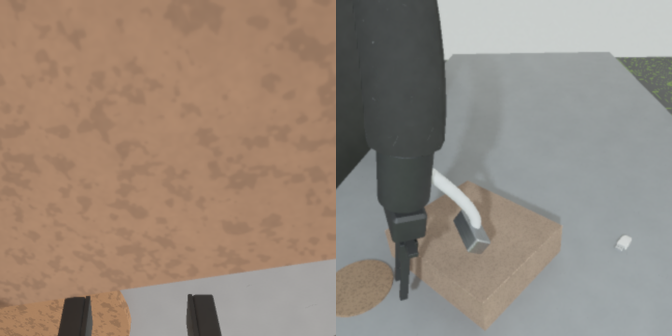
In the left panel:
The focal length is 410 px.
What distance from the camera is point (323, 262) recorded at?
13.2 cm

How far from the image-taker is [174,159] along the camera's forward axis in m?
0.042

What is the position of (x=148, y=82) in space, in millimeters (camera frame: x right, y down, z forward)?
(-2, -8, 37)

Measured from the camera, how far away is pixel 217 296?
0.150 m

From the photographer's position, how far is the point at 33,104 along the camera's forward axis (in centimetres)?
4.0

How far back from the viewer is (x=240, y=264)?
51 mm

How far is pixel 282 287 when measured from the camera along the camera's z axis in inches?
5.60

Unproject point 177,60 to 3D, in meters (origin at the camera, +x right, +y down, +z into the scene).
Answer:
(0.001, -0.009, 0.036)

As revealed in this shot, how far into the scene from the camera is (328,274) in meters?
0.135

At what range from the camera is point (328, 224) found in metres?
0.046

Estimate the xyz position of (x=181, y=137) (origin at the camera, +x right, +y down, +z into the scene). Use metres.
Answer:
(0.001, -0.003, 0.040)

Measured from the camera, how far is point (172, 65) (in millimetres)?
36
